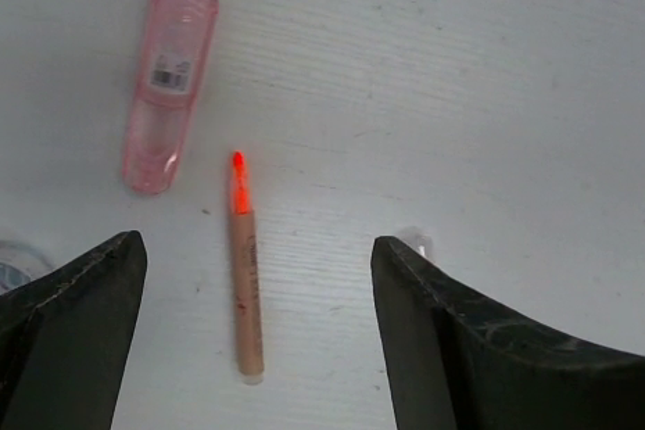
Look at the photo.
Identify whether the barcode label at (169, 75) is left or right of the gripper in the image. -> left
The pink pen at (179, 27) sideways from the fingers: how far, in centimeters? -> left: 3.4 cm
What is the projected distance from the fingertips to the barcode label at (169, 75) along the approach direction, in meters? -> 0.090 m
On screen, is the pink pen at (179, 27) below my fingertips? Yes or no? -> no
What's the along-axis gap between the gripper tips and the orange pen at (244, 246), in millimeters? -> 48 mm
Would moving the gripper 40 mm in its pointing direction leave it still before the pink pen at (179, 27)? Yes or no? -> yes
